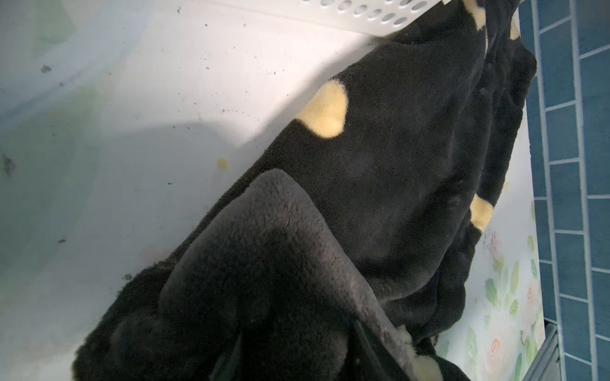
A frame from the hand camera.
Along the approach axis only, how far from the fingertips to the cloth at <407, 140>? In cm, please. 10.0
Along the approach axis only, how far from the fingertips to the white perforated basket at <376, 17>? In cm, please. 11.8
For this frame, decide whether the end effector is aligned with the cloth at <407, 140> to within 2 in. No.
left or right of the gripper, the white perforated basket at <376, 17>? right
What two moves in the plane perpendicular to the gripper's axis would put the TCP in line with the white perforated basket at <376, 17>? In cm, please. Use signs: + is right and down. 5.1, -12.4
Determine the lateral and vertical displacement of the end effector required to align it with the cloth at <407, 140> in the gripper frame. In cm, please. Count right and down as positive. 8.1, -5.1
